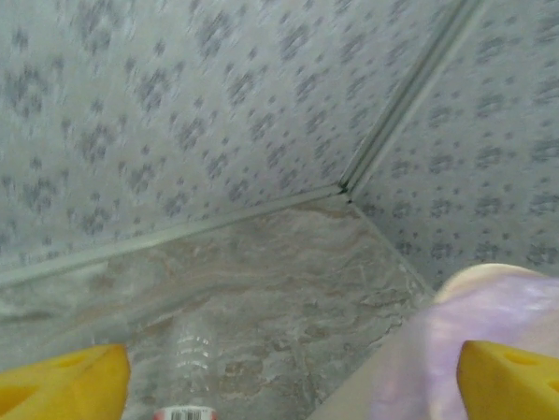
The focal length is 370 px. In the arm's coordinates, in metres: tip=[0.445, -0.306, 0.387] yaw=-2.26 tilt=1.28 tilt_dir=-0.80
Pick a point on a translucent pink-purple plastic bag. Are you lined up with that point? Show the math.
Translucent pink-purple plastic bag: at (529, 312)
Spot straight below the gripper: below the image
Gap right in the image ≈ 0.179 m
Gap up in the image ≈ 0.086 m
Image right, in the arm's axes = (cos(yaw), sin(yaw)) = (cos(-2.26), sin(-2.26)) = (-0.636, -0.772)
Image up, in the arm's axes = (-sin(yaw), cos(yaw)) = (0.772, -0.636)
Move = gap right × image right + gap up × image up = 0.179 × (-0.636, -0.772) + 0.086 × (0.772, -0.636) = (-0.047, -0.193) m
Goal = tip + move = (0.445, -0.306) + (-0.047, -0.193) = (0.398, -0.499) m
Distance to move = √((-0.047)² + (-0.193)²) = 0.199 m
Lined up (within 0.02 m)? 0.199 ≥ 0.02, so no
